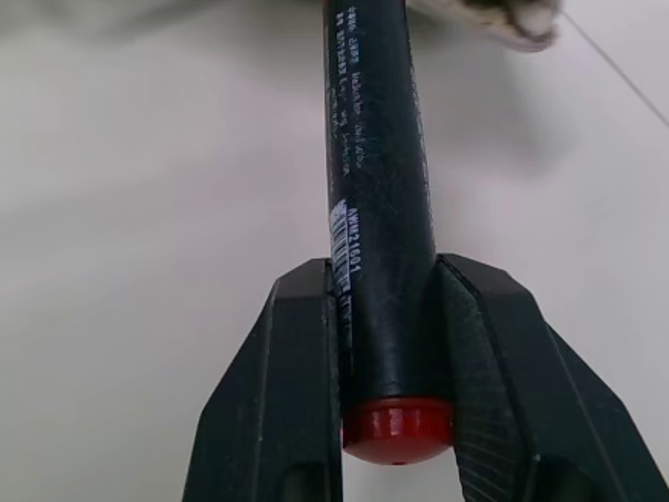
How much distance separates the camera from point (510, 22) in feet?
0.611

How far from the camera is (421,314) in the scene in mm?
85

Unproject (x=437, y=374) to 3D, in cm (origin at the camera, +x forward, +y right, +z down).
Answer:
(8.1, 1.4, 1.6)

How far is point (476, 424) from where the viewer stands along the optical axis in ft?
0.232

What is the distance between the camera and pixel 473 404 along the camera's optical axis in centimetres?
7.2

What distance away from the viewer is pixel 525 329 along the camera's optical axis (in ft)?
0.233

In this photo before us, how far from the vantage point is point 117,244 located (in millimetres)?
157

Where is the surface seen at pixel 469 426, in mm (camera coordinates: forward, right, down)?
(74, 16, 21)

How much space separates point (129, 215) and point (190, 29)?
7.8 centimetres

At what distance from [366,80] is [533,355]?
6.0 centimetres

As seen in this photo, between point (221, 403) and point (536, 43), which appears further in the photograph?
point (536, 43)

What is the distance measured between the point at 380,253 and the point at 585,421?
0.124 feet

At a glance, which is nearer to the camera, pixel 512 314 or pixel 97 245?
pixel 512 314

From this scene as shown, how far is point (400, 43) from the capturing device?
11.5 centimetres

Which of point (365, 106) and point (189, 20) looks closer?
point (365, 106)

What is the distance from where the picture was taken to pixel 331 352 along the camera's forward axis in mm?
70

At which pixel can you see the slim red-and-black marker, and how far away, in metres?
[372, 140], 0.101 metres
